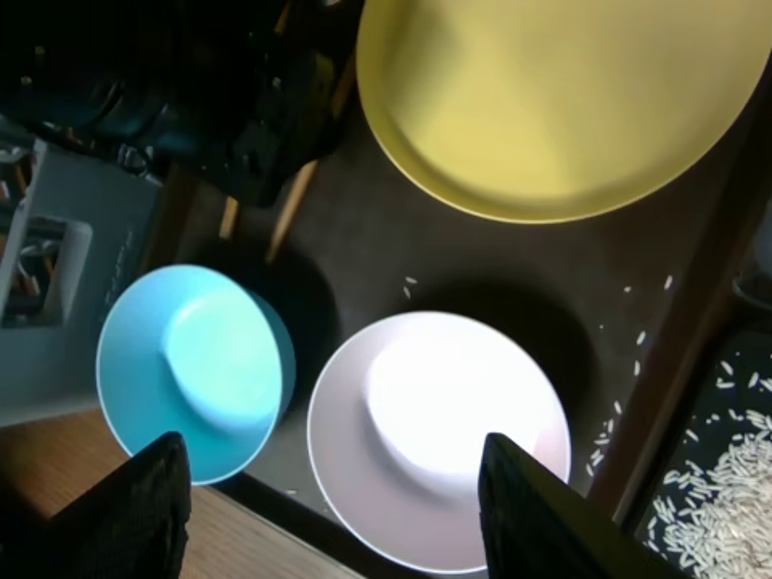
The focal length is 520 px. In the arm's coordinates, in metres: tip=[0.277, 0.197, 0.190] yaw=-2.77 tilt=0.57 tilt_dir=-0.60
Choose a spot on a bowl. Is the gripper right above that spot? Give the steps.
Bowl: pixel (431, 383)
Going straight down, the gripper lands at: (451, 366)
Gap right in the image ≈ -0.011 m
Gap up in the image ≈ -0.010 m
Image right, in the arm's axes = (cos(yaw), sin(yaw)) = (cos(-2.77), sin(-2.77)) = (-0.932, -0.363)
Image up, in the arm's axes = (-sin(yaw), cos(yaw)) = (0.363, -0.932)
Move = gap right × image right + gap up × image up = -0.011 × (-0.932, -0.363) + (-0.010) × (0.363, -0.932) = (0.007, 0.013) m
Target = tip + move = (0.277, 0.197) + (0.007, 0.013) = (0.284, 0.210) m
Length of the move = √(0.007² + 0.013²) = 0.015 m
Lined up (within 0.02 m)? 0.015 < 0.02, so yes
